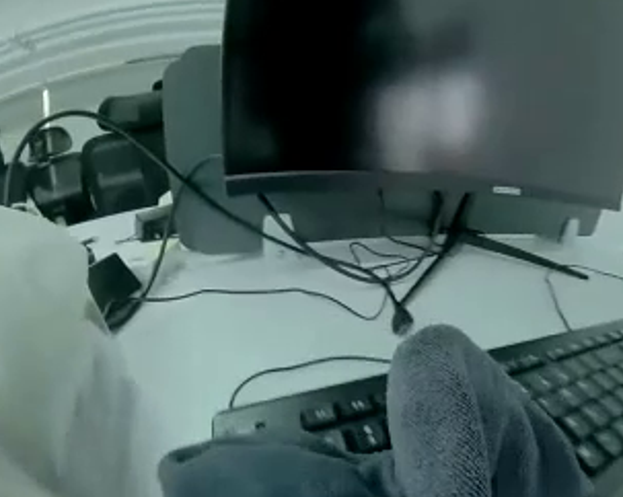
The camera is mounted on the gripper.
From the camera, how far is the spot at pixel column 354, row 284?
34.9 cm
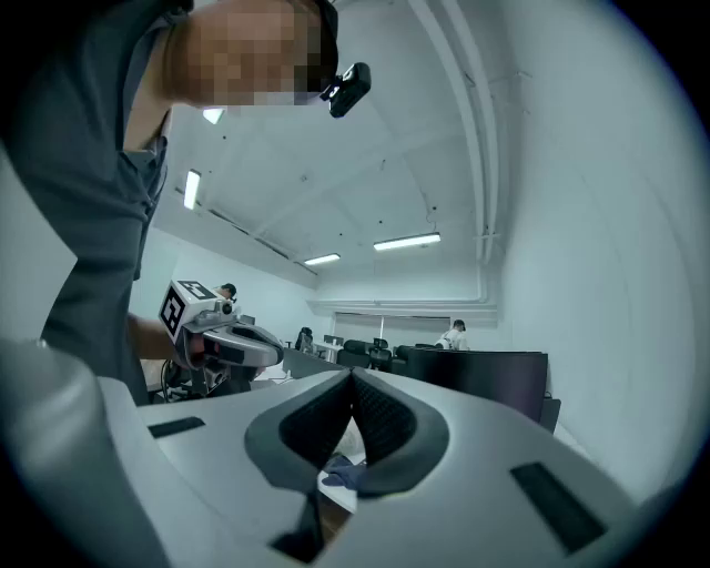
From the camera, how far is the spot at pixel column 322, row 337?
521.5 cm
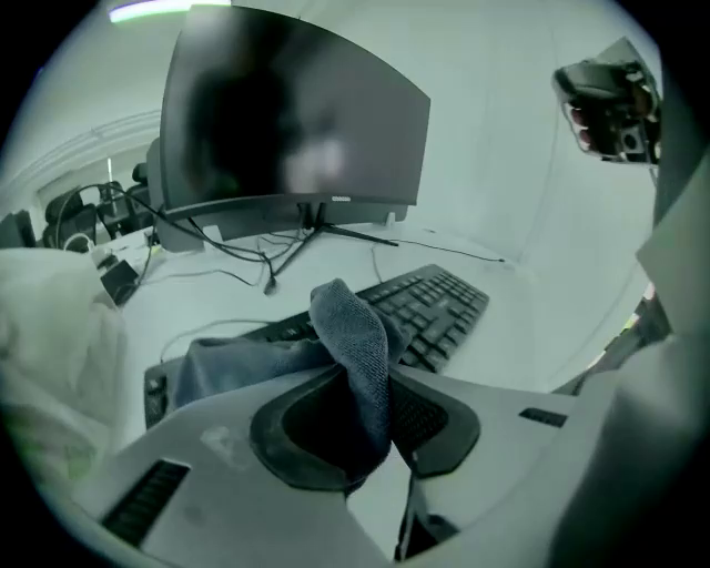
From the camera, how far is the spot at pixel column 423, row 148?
41.5 cm
